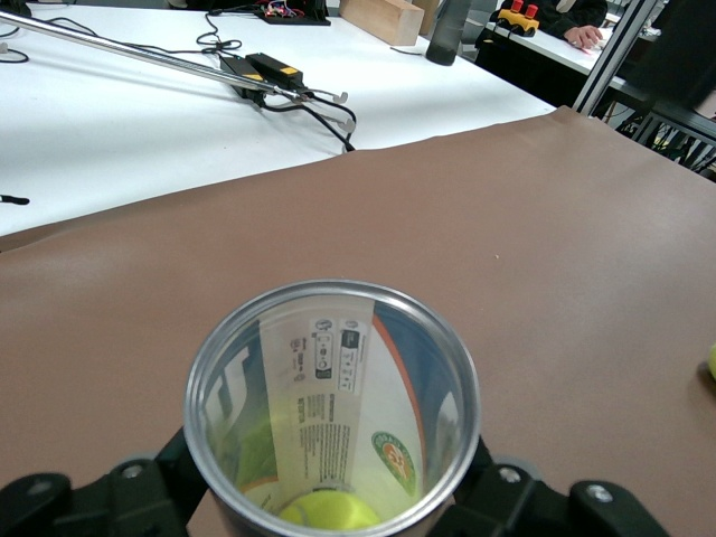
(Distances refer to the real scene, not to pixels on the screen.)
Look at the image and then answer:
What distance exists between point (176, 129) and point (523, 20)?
5.091ft

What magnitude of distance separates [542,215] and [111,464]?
59.6cm

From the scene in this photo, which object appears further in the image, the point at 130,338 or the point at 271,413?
the point at 130,338

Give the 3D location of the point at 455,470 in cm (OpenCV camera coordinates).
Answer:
(2.5, 5.2, 11.4)

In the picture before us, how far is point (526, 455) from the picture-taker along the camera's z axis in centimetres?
34.3

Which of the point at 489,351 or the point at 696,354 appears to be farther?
the point at 696,354

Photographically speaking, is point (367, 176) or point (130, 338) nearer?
point (130, 338)

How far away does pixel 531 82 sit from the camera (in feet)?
5.291

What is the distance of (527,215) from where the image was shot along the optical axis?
62.5 centimetres

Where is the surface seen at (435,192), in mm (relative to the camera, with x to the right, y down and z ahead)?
(105, -113, 612)

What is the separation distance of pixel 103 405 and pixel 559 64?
68.04 inches

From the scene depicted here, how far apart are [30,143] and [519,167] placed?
699mm

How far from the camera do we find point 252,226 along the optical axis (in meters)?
0.468

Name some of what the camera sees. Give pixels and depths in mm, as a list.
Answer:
- wooden block (386, 17): 1139 mm

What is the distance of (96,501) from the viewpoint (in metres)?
0.103

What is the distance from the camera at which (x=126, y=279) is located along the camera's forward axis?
1.243ft

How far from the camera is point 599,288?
1.752 ft

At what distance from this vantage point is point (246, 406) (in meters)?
0.147
